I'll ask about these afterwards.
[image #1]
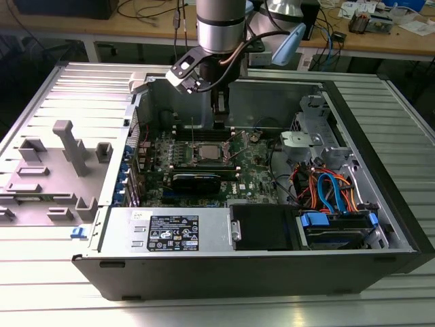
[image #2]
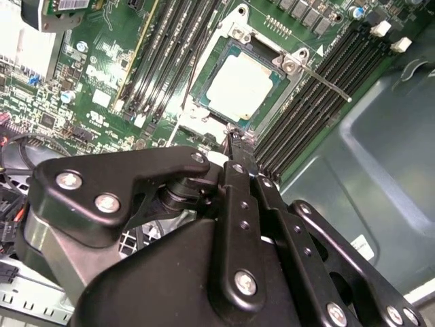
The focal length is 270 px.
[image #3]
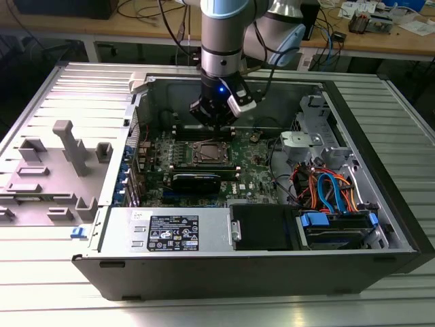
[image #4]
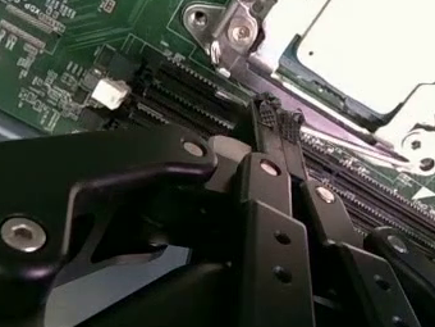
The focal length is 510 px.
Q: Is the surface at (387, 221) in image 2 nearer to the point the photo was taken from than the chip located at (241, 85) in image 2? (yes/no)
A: yes
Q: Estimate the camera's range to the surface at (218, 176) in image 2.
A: Its depth is about 0.125 m.
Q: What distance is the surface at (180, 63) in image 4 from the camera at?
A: Around 0.162 m.
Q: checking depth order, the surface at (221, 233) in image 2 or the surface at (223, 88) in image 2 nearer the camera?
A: That would be the surface at (221, 233) in image 2.
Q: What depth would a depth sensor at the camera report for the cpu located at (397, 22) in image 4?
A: Depth: 0.146 m.
